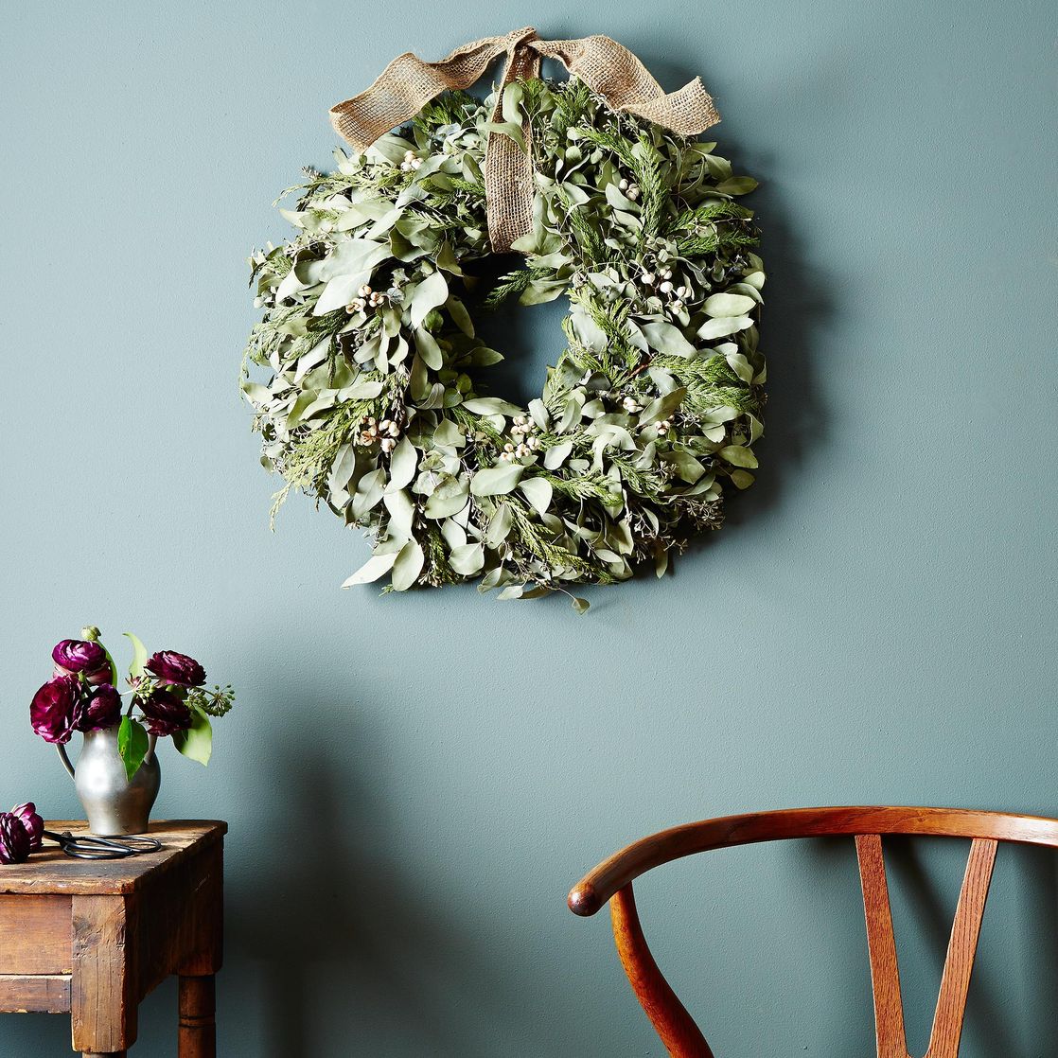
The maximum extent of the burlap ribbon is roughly 0.39 m.
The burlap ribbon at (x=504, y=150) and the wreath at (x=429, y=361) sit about 0.23 m from each other.
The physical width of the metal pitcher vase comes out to 0.08 m.
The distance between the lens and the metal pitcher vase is 1.49 m.
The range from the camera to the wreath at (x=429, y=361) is 1.55 m.
